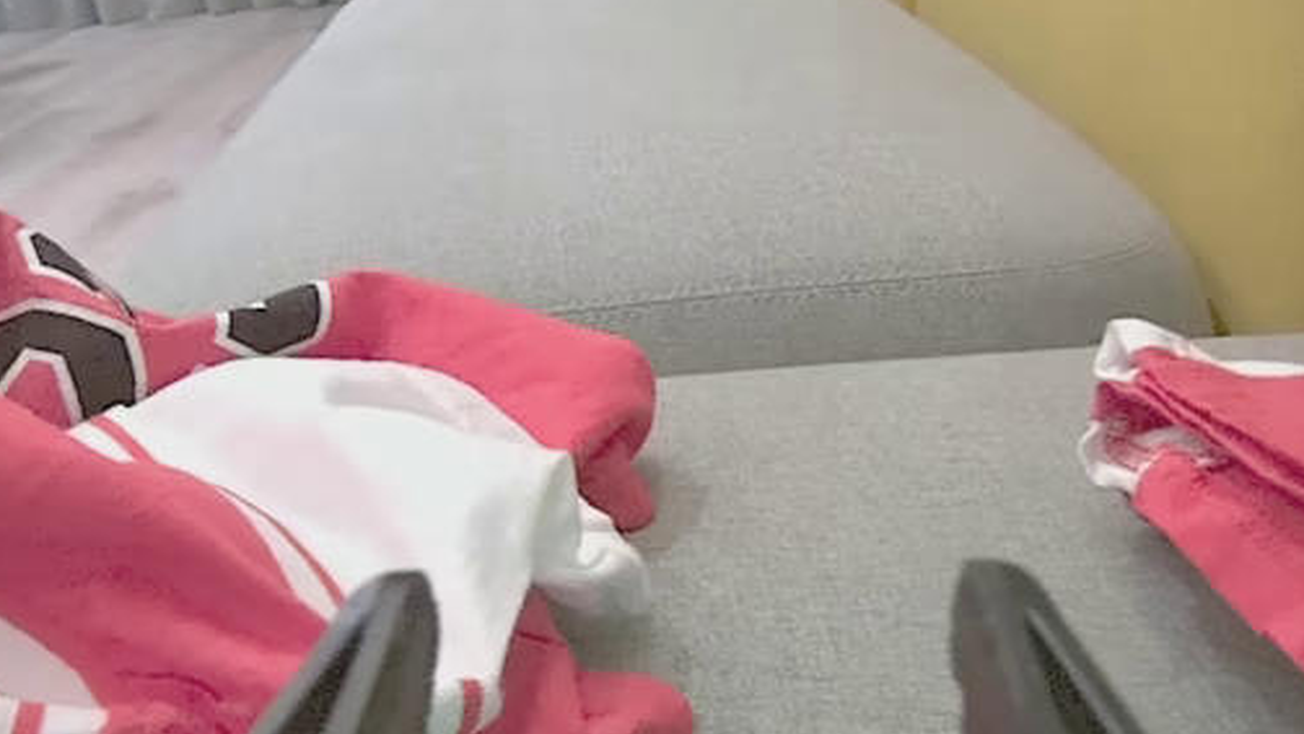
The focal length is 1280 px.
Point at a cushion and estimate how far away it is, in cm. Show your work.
Position in the image: (641, 133)
Endpoints: (213, 165), (1082, 145)
Apparent span = √((1082 − 213)² + (165 − 145)²) = 869 px
Physical span ≈ 50.5 cm
Depth = focal length × physical span ÷ apparent span = 1280 × 50.5 ÷ 869 = 74.4 cm
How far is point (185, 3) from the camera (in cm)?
348.8
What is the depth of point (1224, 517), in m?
0.250
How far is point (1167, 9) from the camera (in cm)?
70.2
